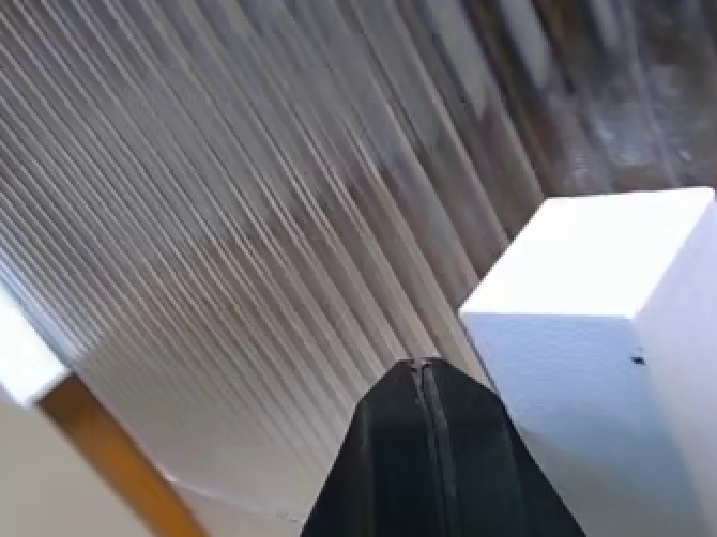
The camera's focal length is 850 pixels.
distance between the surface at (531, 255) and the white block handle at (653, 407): 1.9 centimetres
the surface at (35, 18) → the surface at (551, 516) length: 15.4 centimetres
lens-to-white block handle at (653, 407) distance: 7.6 centimetres
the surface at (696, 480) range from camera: 7.6 centimetres
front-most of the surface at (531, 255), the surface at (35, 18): The surface at (531, 255)
